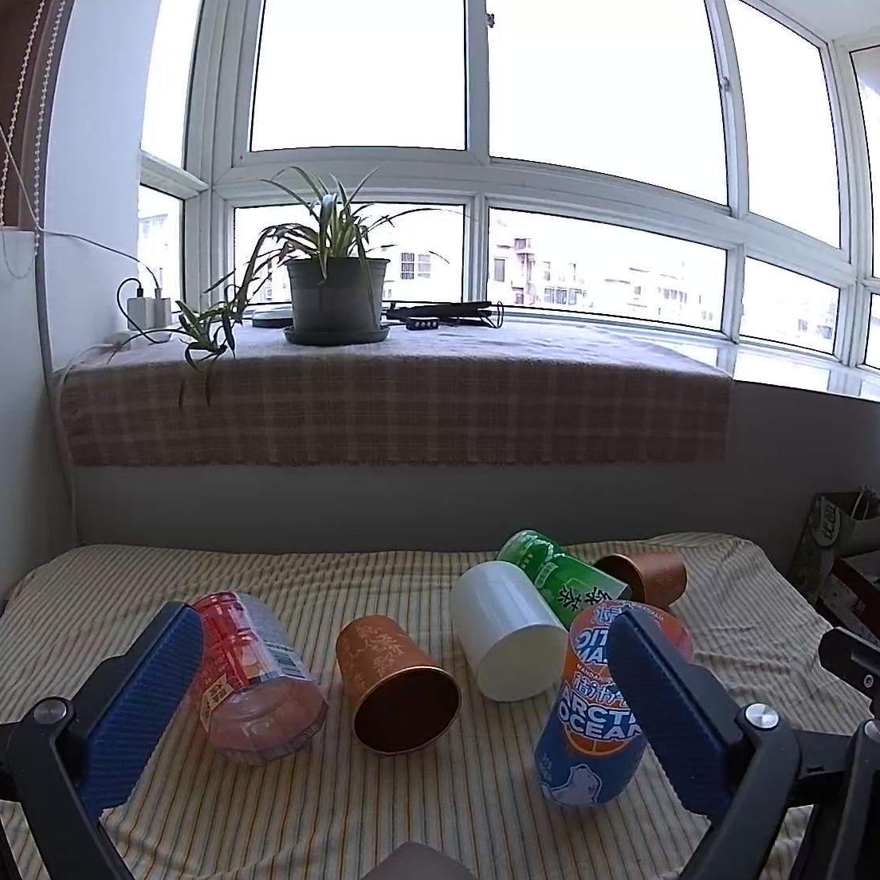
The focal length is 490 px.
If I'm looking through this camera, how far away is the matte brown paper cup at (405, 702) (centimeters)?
30
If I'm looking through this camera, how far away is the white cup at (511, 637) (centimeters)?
30
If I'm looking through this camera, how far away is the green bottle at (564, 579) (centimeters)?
38
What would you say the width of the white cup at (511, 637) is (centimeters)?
6
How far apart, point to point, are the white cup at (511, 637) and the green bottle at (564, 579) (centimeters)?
10
